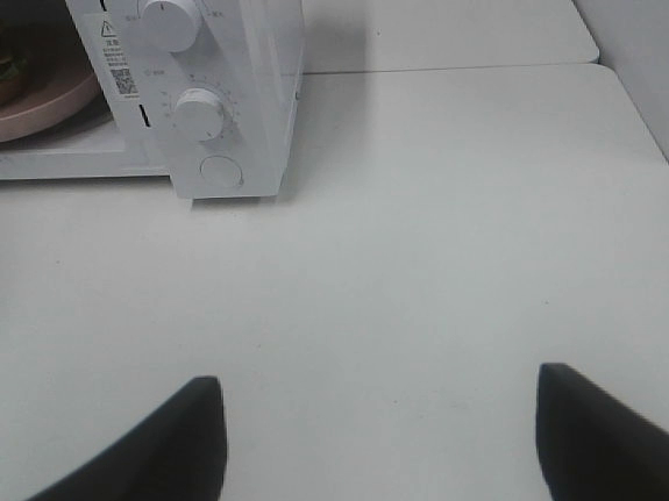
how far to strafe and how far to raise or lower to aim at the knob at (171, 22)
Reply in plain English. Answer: 12.4 cm to the left and 7.9 cm up in the tool frame.
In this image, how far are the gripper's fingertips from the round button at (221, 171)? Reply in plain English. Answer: About 40.5 cm.
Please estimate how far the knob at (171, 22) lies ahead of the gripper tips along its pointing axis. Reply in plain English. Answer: Looks like 31.3 cm.
